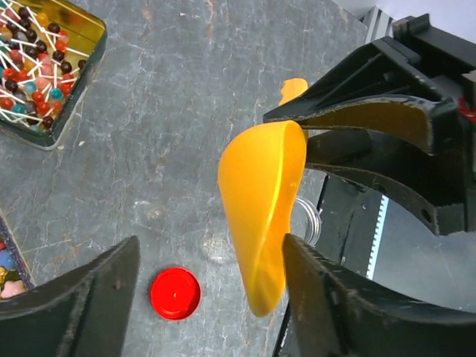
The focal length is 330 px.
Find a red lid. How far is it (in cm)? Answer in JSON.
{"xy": [174, 291], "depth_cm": 41.8}
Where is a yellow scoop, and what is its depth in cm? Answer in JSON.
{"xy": [262, 164], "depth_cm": 17.0}
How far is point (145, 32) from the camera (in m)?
0.48
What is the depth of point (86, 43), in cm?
43.7
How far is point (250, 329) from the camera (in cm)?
44.5
